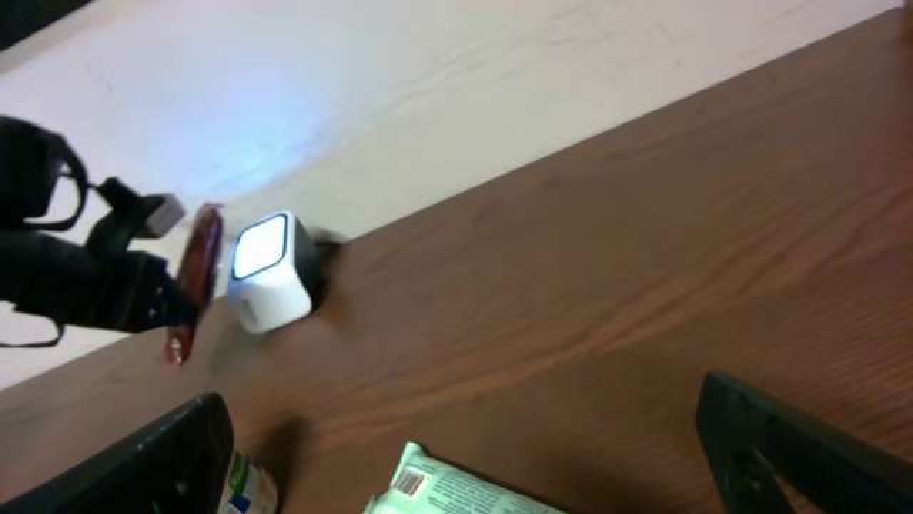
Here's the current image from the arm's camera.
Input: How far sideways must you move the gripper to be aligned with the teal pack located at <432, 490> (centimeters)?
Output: left: 1.1
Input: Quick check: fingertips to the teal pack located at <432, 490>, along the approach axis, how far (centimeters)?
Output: 10.2
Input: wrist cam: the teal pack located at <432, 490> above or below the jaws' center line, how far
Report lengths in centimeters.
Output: down: 14.8
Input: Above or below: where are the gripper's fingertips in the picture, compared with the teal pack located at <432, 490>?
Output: above
